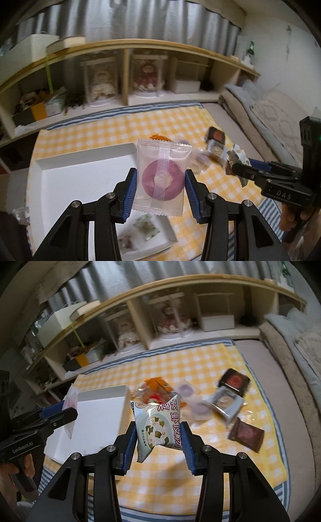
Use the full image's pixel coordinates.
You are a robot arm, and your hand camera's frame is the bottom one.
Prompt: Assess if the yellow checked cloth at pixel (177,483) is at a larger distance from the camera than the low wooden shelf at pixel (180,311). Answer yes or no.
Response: no

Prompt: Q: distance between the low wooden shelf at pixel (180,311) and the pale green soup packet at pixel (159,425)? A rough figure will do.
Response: 51 centimetres

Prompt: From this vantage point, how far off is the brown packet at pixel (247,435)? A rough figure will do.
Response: 20 centimetres

